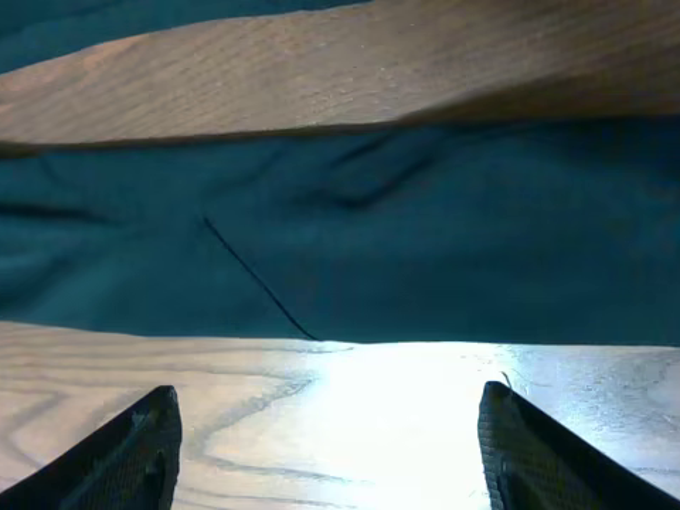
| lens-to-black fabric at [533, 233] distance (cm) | 15.8 |
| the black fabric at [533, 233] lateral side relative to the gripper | right |
